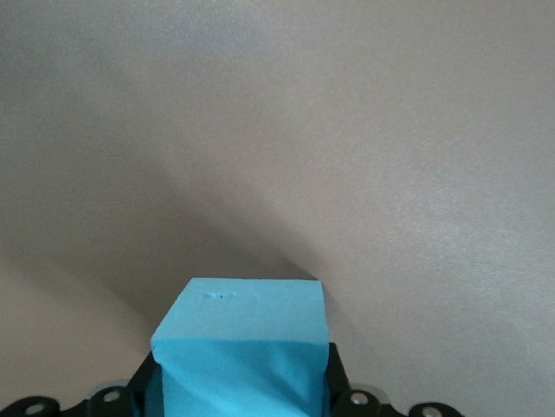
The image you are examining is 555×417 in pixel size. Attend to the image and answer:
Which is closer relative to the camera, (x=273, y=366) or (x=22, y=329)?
(x=273, y=366)

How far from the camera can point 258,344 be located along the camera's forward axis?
0.433 feet

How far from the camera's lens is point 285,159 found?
17.1 centimetres

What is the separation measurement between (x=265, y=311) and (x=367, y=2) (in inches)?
5.08

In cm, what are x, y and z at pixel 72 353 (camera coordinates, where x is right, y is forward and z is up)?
(-10.5, 19.4, -7.4)

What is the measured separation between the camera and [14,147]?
0.576ft

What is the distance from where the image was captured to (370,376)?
18.8cm

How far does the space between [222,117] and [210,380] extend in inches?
4.16

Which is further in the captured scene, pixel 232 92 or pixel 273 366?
pixel 232 92

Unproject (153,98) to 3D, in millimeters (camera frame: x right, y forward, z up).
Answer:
(-54, 169, 47)

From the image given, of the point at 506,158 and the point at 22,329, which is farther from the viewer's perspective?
the point at 22,329

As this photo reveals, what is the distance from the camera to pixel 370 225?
175 millimetres

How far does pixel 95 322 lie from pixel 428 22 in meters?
0.203

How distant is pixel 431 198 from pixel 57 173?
0.554 ft

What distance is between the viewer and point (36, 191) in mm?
179

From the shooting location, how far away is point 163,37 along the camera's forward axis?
0.164 metres

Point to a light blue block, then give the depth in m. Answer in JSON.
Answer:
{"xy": [236, 363], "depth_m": 0.133}

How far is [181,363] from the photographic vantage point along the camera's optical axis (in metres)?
0.133
